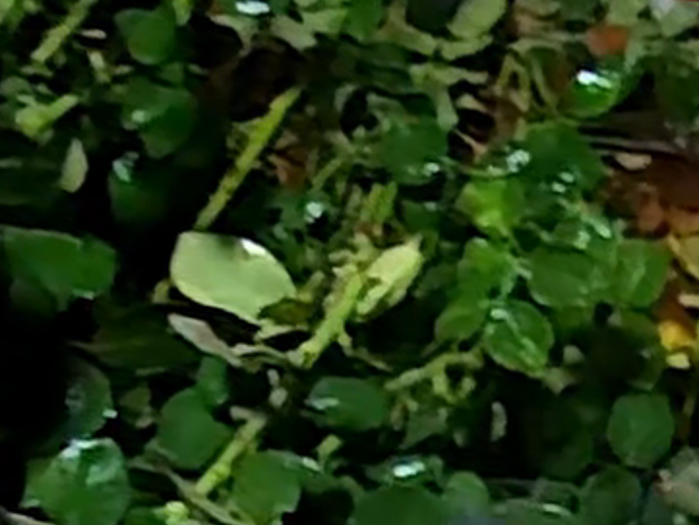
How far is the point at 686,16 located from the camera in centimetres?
108.6

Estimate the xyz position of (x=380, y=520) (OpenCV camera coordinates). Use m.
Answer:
(0.010, 0.078, 0.445)

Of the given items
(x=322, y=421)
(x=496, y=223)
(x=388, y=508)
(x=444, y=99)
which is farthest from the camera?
(x=444, y=99)

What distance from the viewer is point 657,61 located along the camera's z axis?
1.016 meters

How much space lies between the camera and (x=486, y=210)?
22.66 inches

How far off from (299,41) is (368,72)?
0.402 ft

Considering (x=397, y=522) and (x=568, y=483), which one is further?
(x=568, y=483)

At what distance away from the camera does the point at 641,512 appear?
612 mm

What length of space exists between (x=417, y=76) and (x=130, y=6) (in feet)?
1.132

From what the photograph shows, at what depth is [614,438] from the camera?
2.017ft

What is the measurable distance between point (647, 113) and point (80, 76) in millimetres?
476

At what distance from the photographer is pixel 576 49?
1.051 m

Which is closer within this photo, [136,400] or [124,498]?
[124,498]

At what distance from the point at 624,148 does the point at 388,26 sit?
0.669 feet

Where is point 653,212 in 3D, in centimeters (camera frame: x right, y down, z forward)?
(18.0, -3.0, 85.2)

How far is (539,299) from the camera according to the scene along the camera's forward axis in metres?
0.571

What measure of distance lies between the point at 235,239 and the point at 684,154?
0.405 metres

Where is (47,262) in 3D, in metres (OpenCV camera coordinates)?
(-0.104, 0.000, 0.516)

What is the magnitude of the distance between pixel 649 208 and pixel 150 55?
389mm

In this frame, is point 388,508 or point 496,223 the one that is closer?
point 388,508

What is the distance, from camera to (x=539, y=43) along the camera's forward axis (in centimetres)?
107.2

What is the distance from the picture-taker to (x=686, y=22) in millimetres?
1078

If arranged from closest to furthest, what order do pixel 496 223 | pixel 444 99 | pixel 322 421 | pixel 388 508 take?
pixel 388 508
pixel 322 421
pixel 496 223
pixel 444 99
